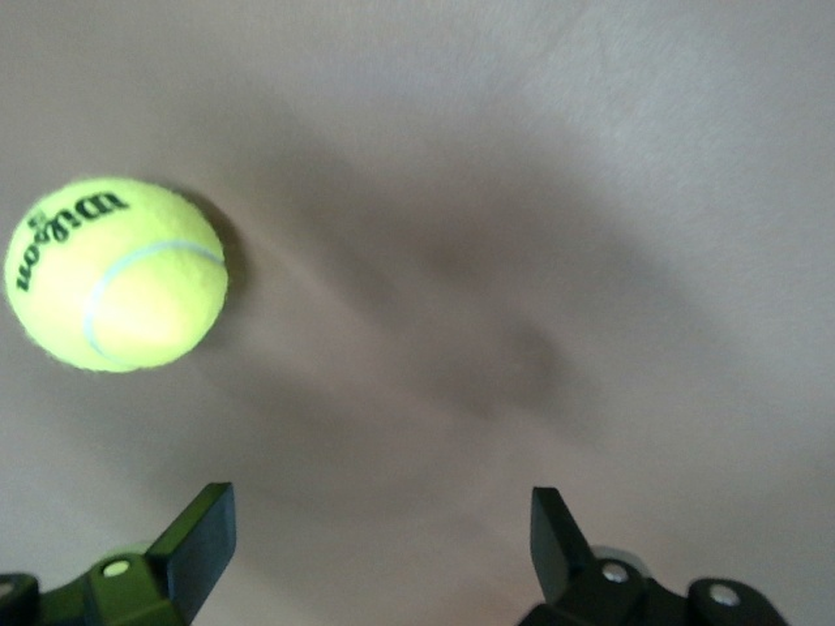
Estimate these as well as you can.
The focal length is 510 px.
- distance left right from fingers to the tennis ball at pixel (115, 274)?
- It comes to 8.6 centimeters left.
